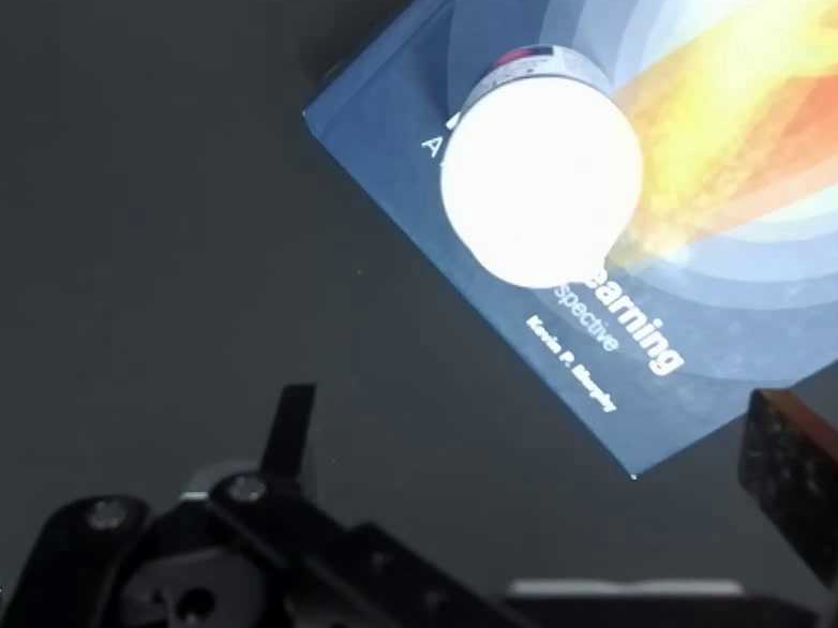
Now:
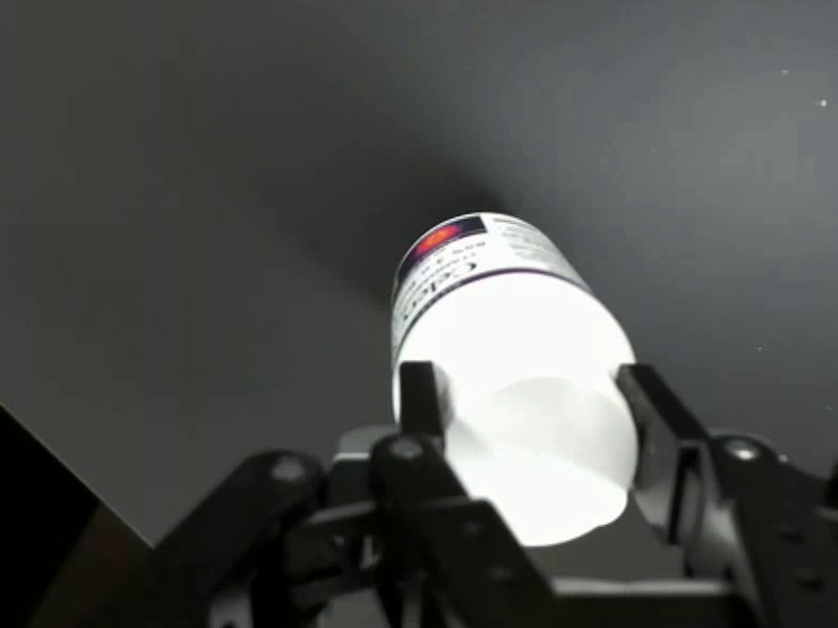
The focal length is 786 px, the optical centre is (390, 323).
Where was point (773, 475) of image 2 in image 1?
on the gripper
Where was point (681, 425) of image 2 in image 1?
on the gripper
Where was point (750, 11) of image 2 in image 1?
[326, 198]
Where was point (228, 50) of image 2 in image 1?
out of view
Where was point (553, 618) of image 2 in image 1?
on the gripper
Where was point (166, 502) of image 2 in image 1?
out of view
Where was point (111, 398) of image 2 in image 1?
out of view
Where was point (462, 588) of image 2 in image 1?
on the gripper
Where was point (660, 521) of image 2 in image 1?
on the gripper
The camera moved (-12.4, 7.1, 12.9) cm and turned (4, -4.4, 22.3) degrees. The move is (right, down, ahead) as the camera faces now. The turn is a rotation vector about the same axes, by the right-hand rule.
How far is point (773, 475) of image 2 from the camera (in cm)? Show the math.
Same point in image 1: it moves with the camera, so can't triangulate
Depth by eye ≈ 12.0 cm
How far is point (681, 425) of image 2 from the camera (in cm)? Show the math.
Same point in image 1: it moves with the camera, so can't triangulate
Depth by eye ≈ 13.8 cm
